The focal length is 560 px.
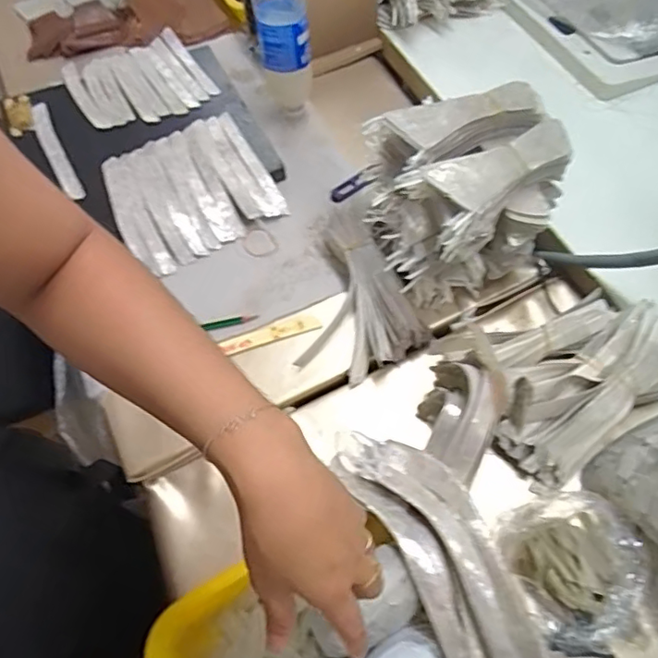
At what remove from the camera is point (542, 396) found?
0.539m

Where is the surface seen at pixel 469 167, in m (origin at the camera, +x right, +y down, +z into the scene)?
(0.139, -0.158, 0.526)

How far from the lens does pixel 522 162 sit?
20.75 inches

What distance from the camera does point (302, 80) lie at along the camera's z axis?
812 millimetres

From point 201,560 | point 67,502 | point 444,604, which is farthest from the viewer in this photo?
point 201,560

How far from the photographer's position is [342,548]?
340mm

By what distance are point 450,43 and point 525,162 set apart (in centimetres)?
43.9

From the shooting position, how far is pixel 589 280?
2.036 feet

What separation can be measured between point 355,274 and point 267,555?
1.225 feet

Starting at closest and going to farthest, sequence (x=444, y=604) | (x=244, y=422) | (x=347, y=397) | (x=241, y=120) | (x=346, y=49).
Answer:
(x=244, y=422) → (x=444, y=604) → (x=347, y=397) → (x=241, y=120) → (x=346, y=49)

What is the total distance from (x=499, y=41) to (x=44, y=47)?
2.359 ft

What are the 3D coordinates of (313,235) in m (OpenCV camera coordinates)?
(-0.015, -0.120, 0.709)

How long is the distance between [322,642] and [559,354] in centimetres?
36.0

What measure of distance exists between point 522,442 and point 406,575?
174mm

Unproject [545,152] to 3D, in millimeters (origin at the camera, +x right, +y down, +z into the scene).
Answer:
(218, -177, 528)

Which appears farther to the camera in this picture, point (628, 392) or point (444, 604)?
point (628, 392)

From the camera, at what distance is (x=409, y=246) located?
0.592 meters

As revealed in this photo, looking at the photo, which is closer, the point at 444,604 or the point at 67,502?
the point at 444,604

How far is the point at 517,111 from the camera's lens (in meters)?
0.558

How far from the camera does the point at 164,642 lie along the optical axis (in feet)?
1.596

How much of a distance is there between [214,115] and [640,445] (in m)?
0.674

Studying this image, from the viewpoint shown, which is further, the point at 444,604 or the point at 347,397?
the point at 347,397

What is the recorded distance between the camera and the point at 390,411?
61.8cm
